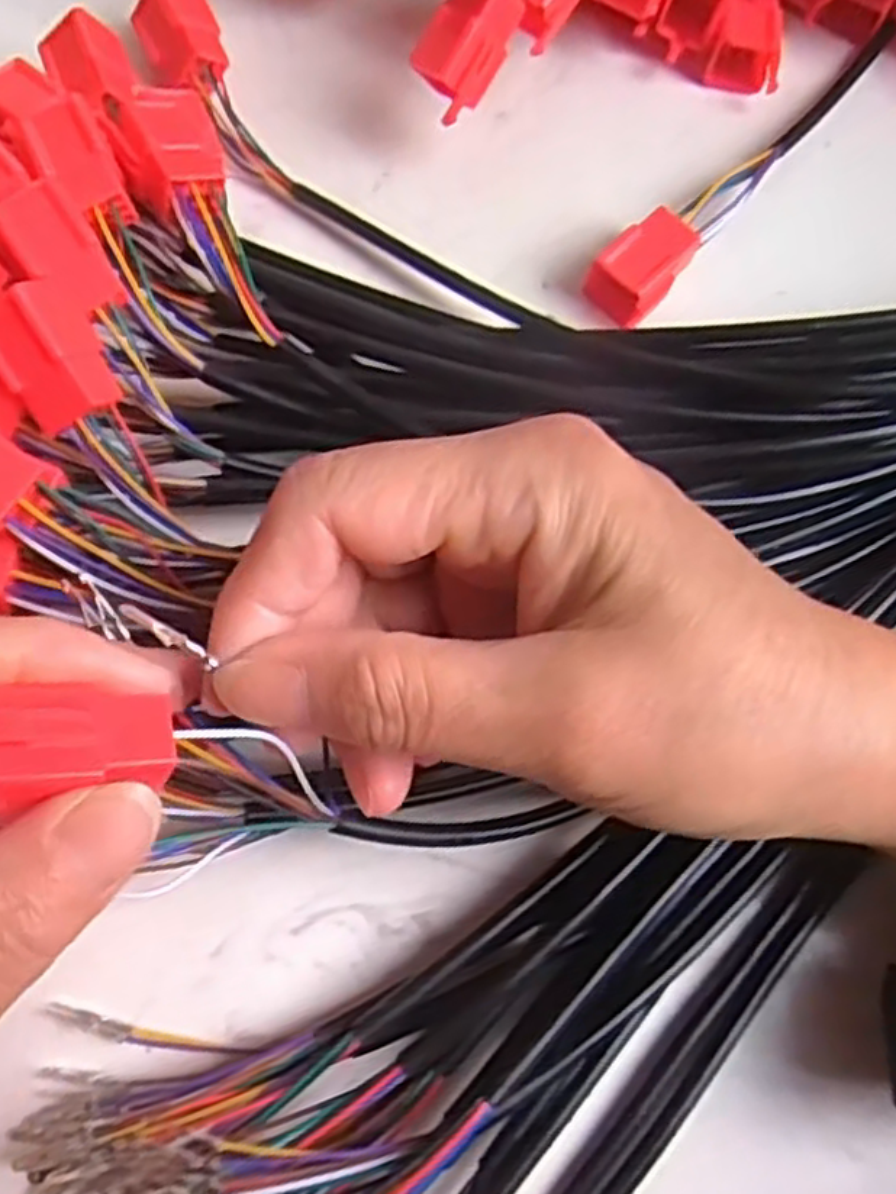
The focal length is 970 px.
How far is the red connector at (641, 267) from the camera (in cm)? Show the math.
Edge pixels: (597, 310), (686, 221)
Physical size ≈ 3.6 cm
Size in the image = √((686 - 597)² + (310 - 221)²) = 126 px
Distance = focal length · physical size / size in the image = 970 · 3.6 / 126 = 27.7 cm
